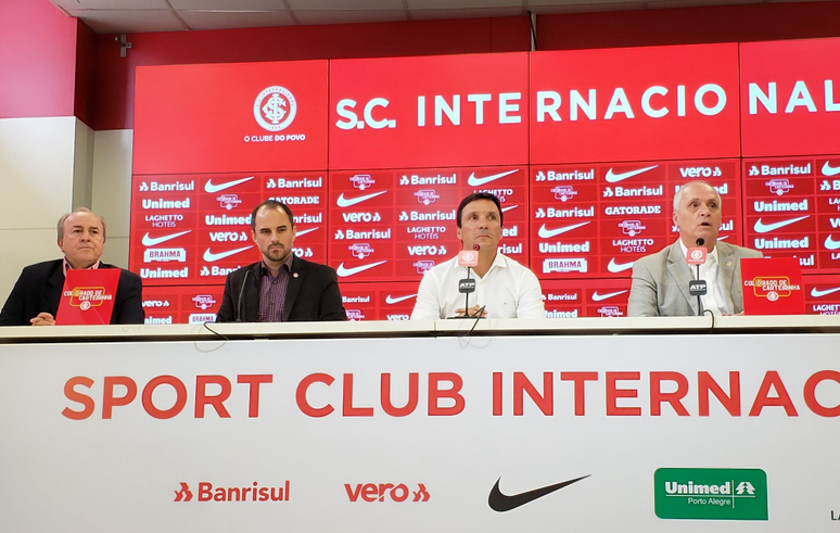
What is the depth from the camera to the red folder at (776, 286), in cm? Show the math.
Edges: (742, 285), (802, 285)
Physical span across the line of sight ≈ 17.5 cm
Span in pixels = 802 - 742 = 60 px
Focal length ≈ 840 px
Depth = focal length * physical span / span in pixels = 840 * 17.5 / 60 = 245.0 cm
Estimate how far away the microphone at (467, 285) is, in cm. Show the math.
Edges: (468, 249), (465, 317)
Physical span across the line of sight ≈ 20.8 cm
Span in pixels = sqrt((468 - 465)^2 + (317 - 249)^2) = 68 px
Depth = focal length * physical span / span in pixels = 840 * 20.8 / 68 = 256.9 cm
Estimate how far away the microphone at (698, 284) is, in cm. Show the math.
Edges: (699, 238), (698, 314)
Physical span across the line of sight ≈ 23.5 cm
Span in pixels = sqrt((699 - 698)^2 + (314 - 238)^2) = 76 px
Depth = focal length * physical span / span in pixels = 840 * 23.5 / 76 = 259.7 cm
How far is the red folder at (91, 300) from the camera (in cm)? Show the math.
Edges: (55, 323), (120, 269)
Physical span across the line of sight ≈ 26.3 cm
Span in pixels = sqrt((120 - 55)^2 + (323 - 269)^2) = 85 px
Depth = focal length * physical span / span in pixels = 840 * 26.3 / 85 = 259.9 cm
